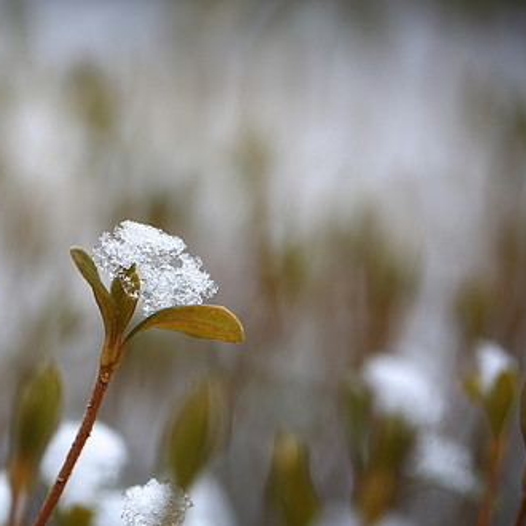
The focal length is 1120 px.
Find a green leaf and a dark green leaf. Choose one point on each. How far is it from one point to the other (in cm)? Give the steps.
Green leaf: pixel (32, 424), depth ≈ 16.3 cm
Dark green leaf: pixel (195, 322), depth ≈ 13.7 cm
Offset across the image ≈ 2.8 cm
Depth offset = 16.3 − 13.7 = 2.6 cm
Straight-line distance = √(offset across the image² + depth offset²) = √(2.8² + 2.6²) = 3.8 cm
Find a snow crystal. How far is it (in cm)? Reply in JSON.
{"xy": [155, 265], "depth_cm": 14.5}
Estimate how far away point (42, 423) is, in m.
0.163
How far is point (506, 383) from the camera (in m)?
0.166
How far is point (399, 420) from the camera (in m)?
0.186
